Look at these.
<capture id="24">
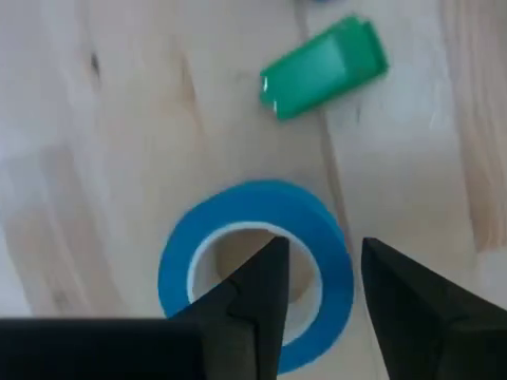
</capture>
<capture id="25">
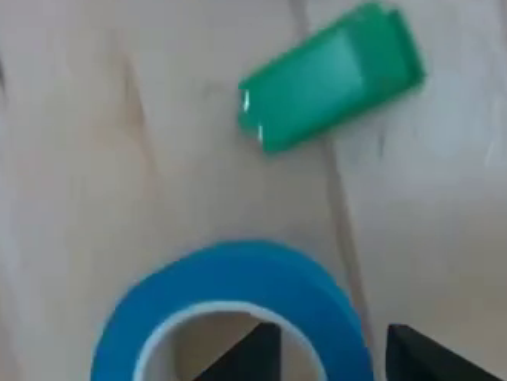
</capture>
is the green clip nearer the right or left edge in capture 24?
Right.
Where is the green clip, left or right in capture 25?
Right.
